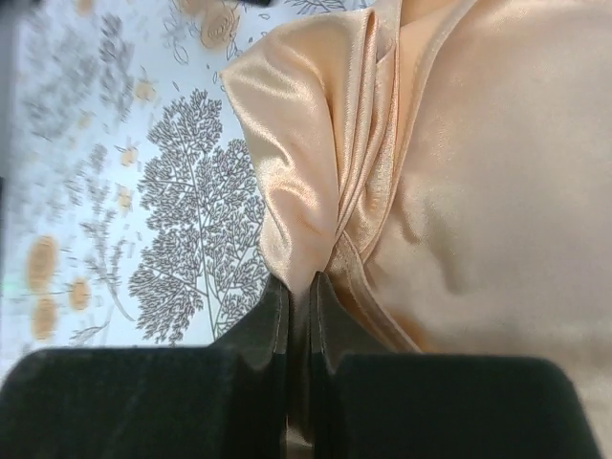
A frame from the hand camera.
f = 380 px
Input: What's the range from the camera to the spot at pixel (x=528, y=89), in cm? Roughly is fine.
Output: around 13 cm
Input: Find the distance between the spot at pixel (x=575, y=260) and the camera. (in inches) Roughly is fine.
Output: around 5 in
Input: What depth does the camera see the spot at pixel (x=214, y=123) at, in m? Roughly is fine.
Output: around 0.21 m
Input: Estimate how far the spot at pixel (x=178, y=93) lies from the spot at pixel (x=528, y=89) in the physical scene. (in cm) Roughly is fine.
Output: around 19 cm
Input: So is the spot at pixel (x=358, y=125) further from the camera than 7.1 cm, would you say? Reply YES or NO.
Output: YES
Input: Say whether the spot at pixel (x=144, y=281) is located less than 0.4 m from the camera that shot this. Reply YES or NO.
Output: YES
